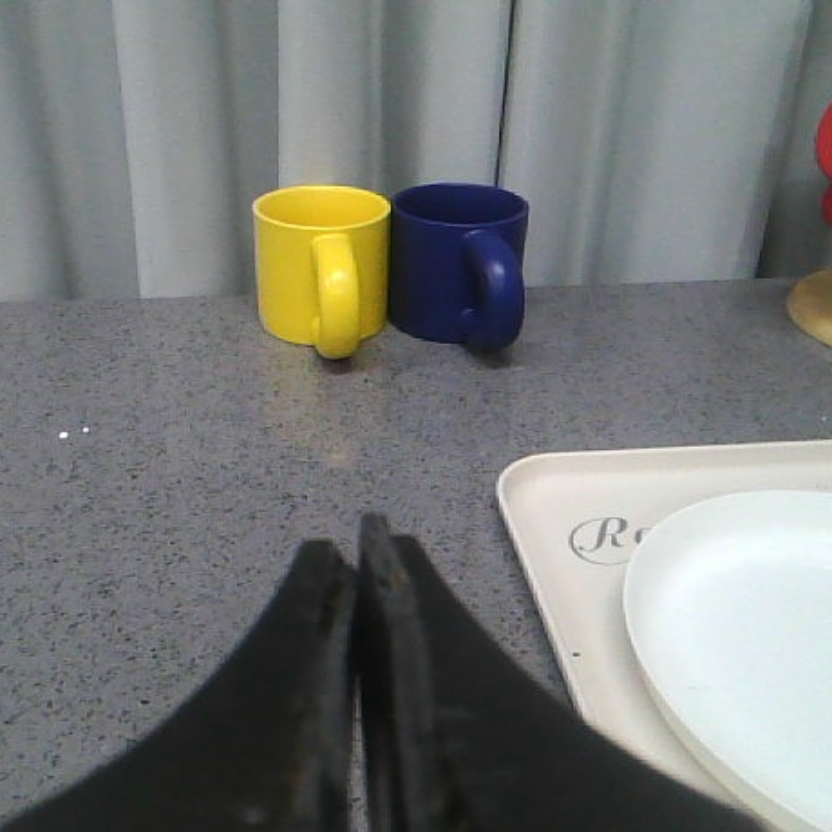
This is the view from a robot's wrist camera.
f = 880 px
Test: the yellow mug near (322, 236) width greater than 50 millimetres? Yes.
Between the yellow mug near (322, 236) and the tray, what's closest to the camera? The tray.
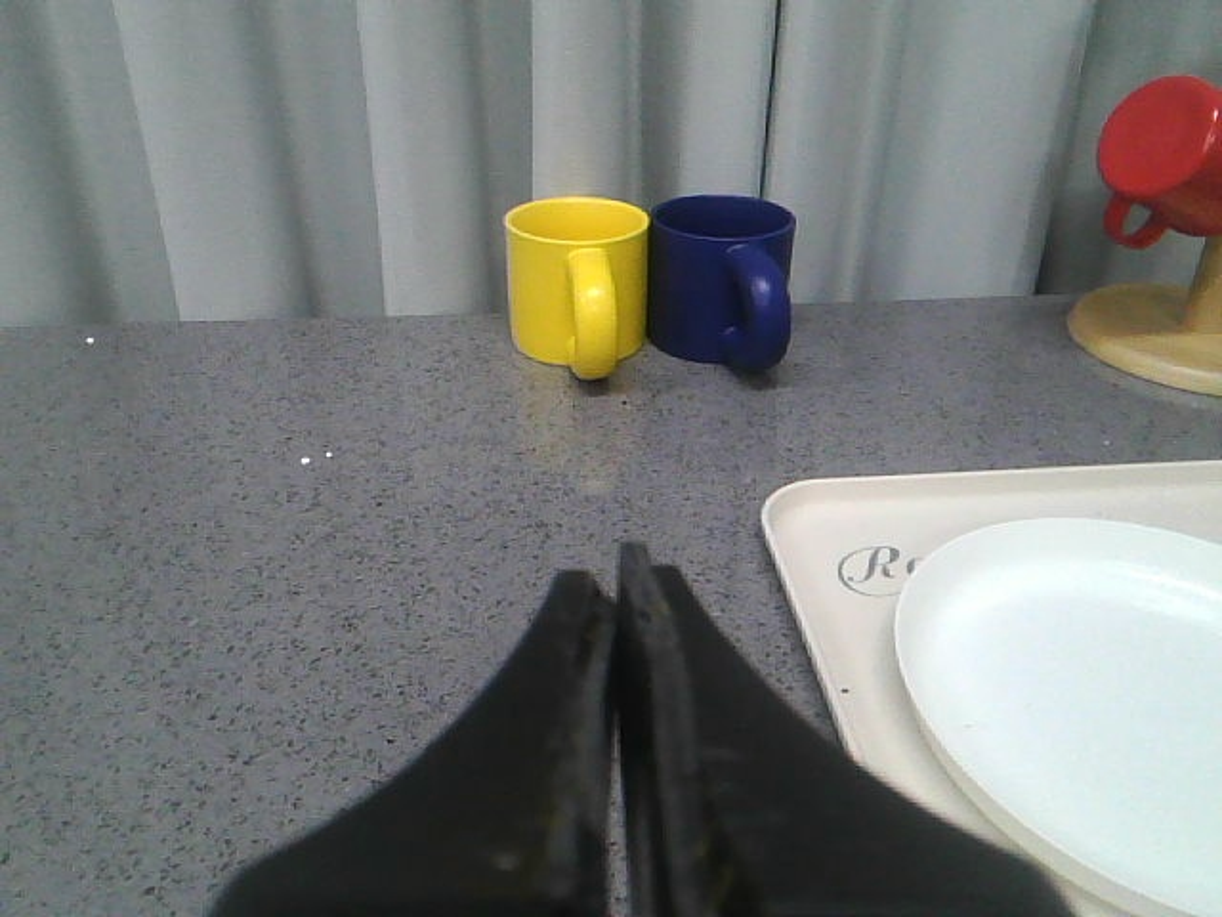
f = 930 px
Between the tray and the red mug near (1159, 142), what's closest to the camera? The tray.
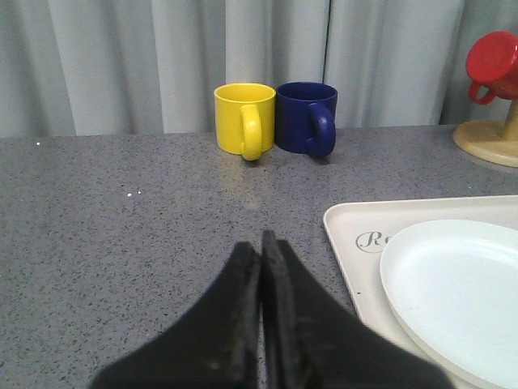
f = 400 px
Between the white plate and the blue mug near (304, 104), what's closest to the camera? The white plate.
